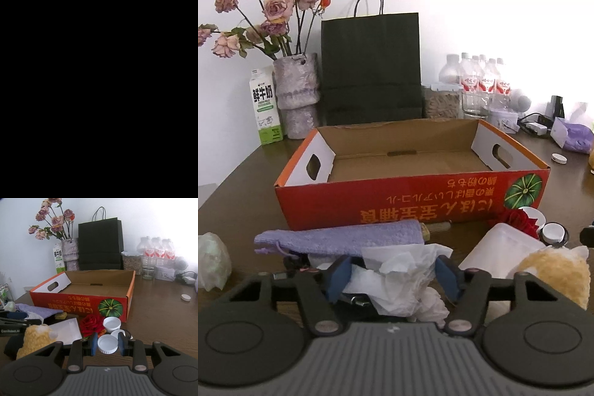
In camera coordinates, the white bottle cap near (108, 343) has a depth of 0.13 m.
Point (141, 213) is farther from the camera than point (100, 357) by 0.31 m.
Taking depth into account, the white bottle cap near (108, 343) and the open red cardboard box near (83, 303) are 0.16 m apart.
